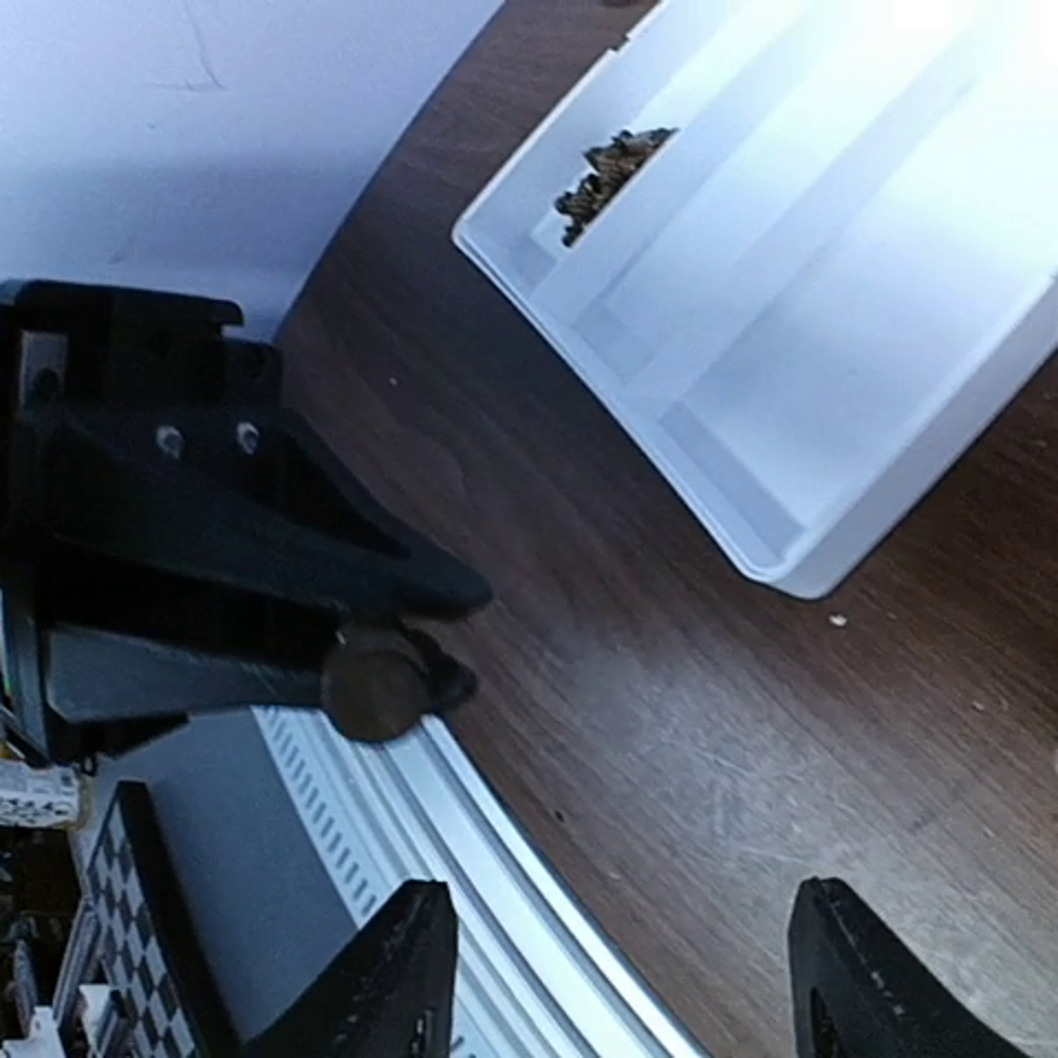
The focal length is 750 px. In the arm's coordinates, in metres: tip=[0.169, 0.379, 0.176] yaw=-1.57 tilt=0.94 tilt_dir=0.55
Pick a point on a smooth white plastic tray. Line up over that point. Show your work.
Smooth white plastic tray: pixel (895, 188)
Spot straight below the gripper: (912, 825)
Gap right in the image ≈ 0.035 m (as if seen from straight overhead; perspective puts the point's pixel left of the landing spot)
Gap up in the image ≈ 0.239 m
Image right, in the arm's axes = (cos(yaw), sin(yaw)) = (cos(-1.57), sin(-1.57)) = (0.001, -1.000)
Image up, in the arm's axes = (-sin(yaw), cos(yaw)) = (1.000, 0.001)
Move = gap right × image right + gap up × image up = 0.035 × (0.001, -1.000) + 0.239 × (1.000, 0.001) = (0.239, -0.035) m
Target = tip + move = (0.169, 0.379) + (0.239, -0.035) = (0.408, 0.344) m
Length of the move = √(0.239² + (-0.035)²) = 0.242 m
Lined up before the move (within 0.02 m)? 0.242 ≥ 0.02, so no
